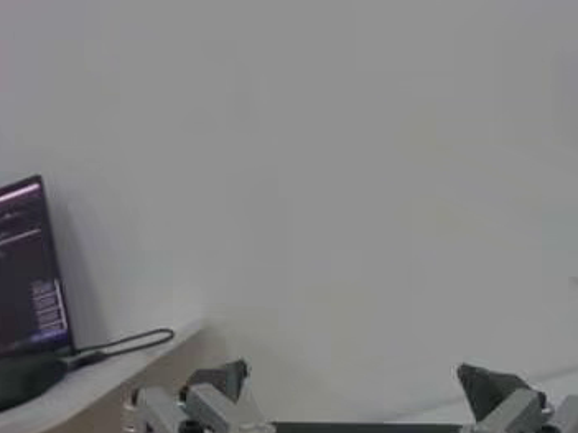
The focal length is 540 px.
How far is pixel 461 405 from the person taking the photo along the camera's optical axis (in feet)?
2.16

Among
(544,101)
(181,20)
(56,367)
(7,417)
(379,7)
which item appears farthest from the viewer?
(181,20)

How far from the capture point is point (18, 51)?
0.85 metres

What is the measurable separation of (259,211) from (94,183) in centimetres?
25.7

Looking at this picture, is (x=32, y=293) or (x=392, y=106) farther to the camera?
(x=32, y=293)

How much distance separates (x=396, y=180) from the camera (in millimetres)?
704

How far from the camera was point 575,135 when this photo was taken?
25.32 inches

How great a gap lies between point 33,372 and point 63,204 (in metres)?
0.34

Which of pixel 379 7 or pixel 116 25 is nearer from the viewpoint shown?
pixel 379 7

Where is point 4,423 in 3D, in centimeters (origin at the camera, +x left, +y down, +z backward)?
(23.9, 17.5, -46.8)

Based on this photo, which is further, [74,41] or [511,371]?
[74,41]

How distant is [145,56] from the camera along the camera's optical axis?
798 mm

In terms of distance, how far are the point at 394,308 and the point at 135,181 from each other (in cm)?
41.1

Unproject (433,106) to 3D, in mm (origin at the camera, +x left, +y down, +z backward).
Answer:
(-187, -141, -689)

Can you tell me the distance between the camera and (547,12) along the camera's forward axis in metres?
0.65

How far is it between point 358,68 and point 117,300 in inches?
18.87

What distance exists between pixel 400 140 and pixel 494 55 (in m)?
0.16

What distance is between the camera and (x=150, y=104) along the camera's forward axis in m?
0.80

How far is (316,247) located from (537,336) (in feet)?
1.01

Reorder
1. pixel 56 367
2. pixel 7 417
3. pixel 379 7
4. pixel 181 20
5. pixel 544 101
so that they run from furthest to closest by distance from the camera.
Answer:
pixel 181 20
pixel 379 7
pixel 544 101
pixel 56 367
pixel 7 417

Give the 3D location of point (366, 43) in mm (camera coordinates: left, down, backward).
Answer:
(-103, -225, -711)

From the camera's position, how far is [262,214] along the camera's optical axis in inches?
29.69

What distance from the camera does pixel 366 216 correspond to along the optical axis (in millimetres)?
715
